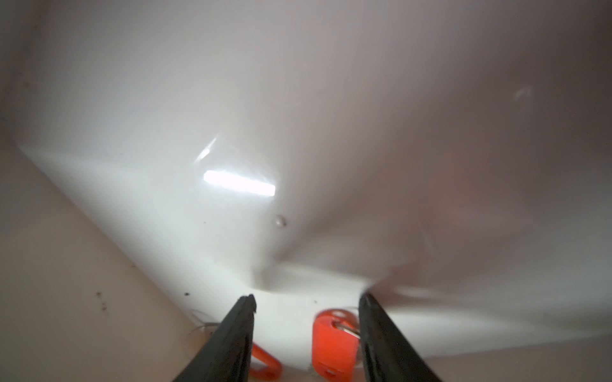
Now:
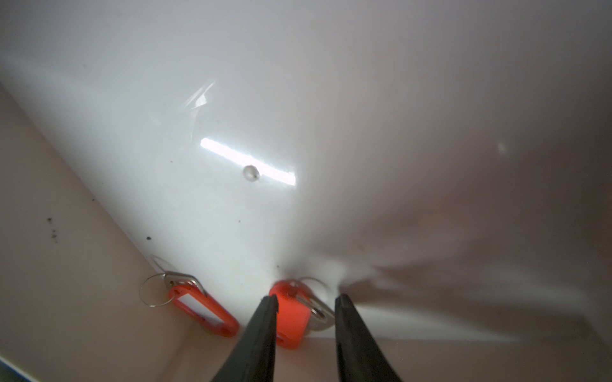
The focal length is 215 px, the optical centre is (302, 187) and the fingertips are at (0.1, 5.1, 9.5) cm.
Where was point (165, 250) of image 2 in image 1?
[203, 303]
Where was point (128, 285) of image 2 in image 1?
[172, 344]
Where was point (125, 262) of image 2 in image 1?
[167, 322]
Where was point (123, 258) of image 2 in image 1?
[165, 318]
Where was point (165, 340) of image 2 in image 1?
out of view
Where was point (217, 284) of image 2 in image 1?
[257, 329]
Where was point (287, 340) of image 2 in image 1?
[339, 374]
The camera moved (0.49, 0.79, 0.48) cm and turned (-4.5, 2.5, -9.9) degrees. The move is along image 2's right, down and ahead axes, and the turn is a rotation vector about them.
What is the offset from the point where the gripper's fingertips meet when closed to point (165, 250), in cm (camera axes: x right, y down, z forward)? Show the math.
Match in image 1: (203, 303)
Lens distortion: small, but non-square pixels can throw off triangulation
Depth by eye: about 11.3 cm
Right of the camera: about -7.2 cm
Down from the camera: about 3.1 cm
Offset = (right, down, depth) - fingertips = (-7.2, 3.1, 11.3) - (0.1, 5.1, 9.5) = (-7.3, -2.0, 1.8) cm
Between the fingers? no
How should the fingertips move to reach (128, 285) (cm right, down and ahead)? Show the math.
Match in image 1: (172, 344)
Lens distortion: small, but non-square pixels can throw off triangulation
Depth by eye: about 11.3 cm
Right of the camera: about -9.2 cm
Down from the camera: about 4.8 cm
Offset = (right, down, depth) - fingertips = (-9.2, 4.8, 11.3) - (0.1, 5.1, 9.5) = (-9.3, -0.3, 1.8) cm
Between the fingers? no
